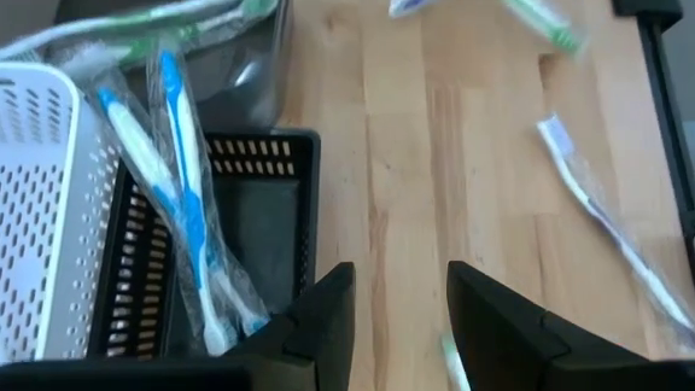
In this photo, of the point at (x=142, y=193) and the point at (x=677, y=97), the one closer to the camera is the point at (x=142, y=193).
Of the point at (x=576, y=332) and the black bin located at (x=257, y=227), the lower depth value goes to the point at (x=576, y=332).
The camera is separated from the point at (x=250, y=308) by twenty-three centimetres.
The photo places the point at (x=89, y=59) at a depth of twenty-seven centimetres.
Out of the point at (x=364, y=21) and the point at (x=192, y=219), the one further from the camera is the point at (x=364, y=21).
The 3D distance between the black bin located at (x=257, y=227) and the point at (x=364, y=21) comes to eighteen centimetres.
